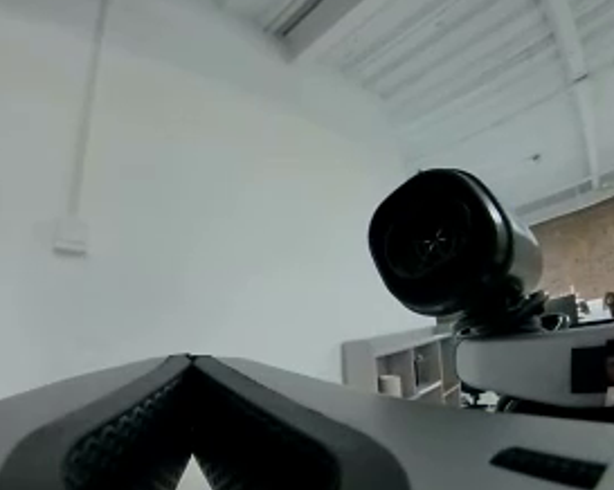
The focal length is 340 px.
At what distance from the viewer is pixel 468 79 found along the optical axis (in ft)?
7.635

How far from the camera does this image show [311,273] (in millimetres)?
1353

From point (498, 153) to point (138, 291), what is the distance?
12.330 feet

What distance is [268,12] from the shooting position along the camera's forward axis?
4.986 ft

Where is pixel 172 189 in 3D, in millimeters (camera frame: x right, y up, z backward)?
(-407, 164, -971)

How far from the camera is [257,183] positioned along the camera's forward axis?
1255mm

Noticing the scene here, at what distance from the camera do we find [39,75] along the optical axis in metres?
0.696

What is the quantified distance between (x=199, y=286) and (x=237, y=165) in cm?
48.5

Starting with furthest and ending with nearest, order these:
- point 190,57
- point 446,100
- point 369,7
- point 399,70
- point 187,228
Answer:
point 446,100, point 399,70, point 369,7, point 190,57, point 187,228

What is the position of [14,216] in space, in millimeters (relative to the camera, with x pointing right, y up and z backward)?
(-686, 44, -611)

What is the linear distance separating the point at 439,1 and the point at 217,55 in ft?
4.207

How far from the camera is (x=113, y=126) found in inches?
33.81

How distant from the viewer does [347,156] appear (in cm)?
180.9

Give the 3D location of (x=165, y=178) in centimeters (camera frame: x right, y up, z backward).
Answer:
(-42.7, 19.9, -96.1)

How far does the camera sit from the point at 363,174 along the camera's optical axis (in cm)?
187.3

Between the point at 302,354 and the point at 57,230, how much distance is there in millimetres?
898

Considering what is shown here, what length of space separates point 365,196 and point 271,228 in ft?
2.433

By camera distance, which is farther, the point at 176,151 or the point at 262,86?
the point at 262,86

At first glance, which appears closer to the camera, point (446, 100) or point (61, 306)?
point (61, 306)

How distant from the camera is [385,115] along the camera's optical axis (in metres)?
2.397

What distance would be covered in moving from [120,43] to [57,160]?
0.545 m

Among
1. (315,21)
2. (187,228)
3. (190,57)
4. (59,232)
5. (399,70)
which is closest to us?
(59,232)
